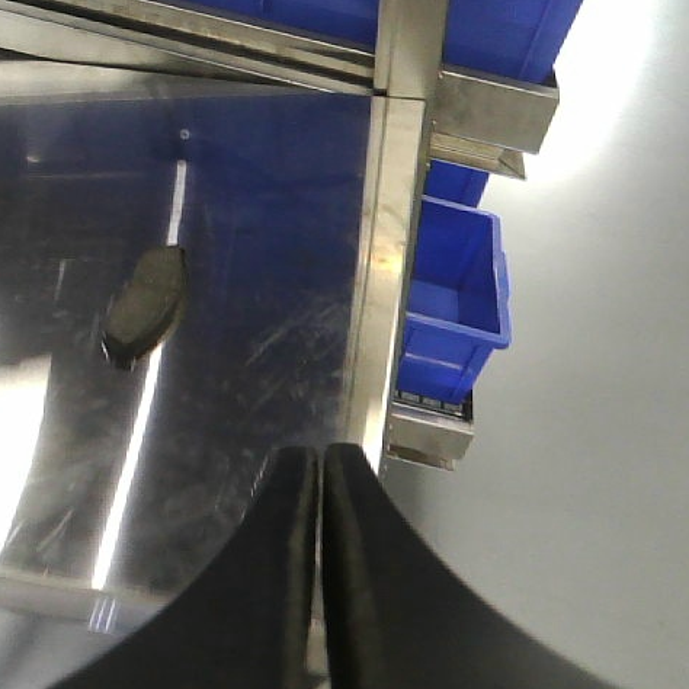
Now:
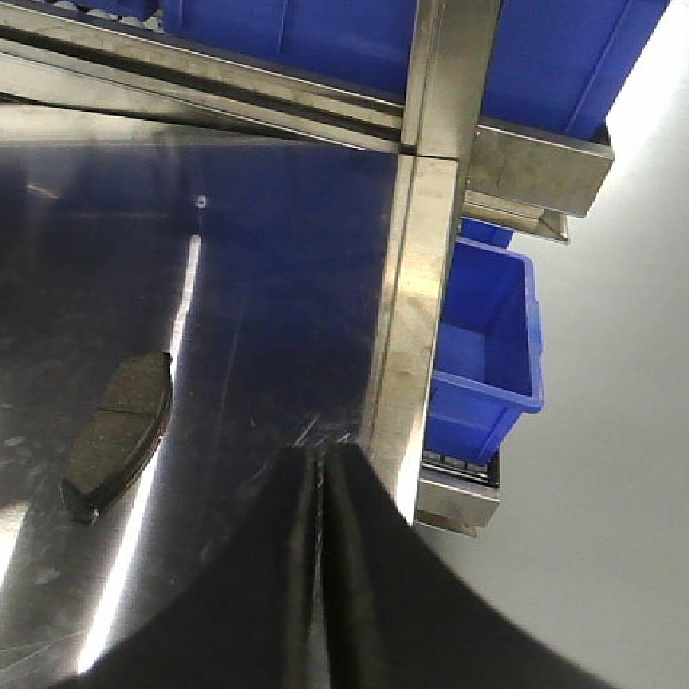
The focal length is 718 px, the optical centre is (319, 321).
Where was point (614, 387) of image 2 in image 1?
[579, 339]
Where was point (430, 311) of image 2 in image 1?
[405, 218]
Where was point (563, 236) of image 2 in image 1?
[521, 174]
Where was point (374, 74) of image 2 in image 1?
[348, 28]
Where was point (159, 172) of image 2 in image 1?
[154, 112]
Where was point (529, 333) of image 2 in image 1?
[497, 281]
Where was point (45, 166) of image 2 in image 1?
[58, 110]
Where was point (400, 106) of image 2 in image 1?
[371, 56]
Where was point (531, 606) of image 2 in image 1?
[505, 533]
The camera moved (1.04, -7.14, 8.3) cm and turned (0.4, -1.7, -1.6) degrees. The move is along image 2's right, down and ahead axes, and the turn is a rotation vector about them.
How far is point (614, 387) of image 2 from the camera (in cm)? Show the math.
Match in image 1: (579, 339)
Lens distortion: small
Corrected for the turn = (579, 339) rotated by (-0.4, 1.7, 1.6) degrees = (603, 352)
Parallax in y = 352 − 387 = -35 px
Pixels from centre = 352 − 321 = 31 px
Depth = (focal length × move down − pixels from centre × move ahead) ÷ parallax = (718 × (-7.14) − 31 × 8.3) ÷ (-35) = (-5126.52 − 257.3) ÷ (-35) = -5383.82 ÷ (-35) = 153.8 cm
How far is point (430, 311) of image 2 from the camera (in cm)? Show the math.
Match in image 1: (405, 218)
Lens distortion: small
Corrected for the turn = (405, 218) rotated by (-0.4, 1.7, 1.6) degrees = (429, 225)
Parallax in y = 225 − 311 = -86 px
Pixels from centre = 225 − 321 = -96 px
Depth = (focal length × move down − pixels from centre × move ahead) ÷ parallax = (718 × (-7.14) − (-96) × 8.3) ÷ (-86) = (-5126.52 − (-796.8)) ÷ (-86) = -4329.72 ÷ (-86) = 50.3 cm
